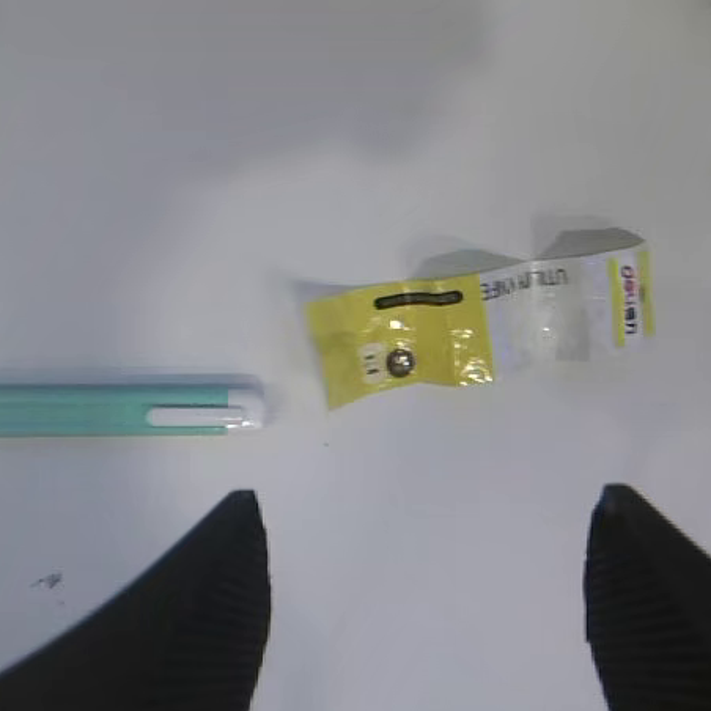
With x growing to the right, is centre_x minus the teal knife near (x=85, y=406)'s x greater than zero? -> yes
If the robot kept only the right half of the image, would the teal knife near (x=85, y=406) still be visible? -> no
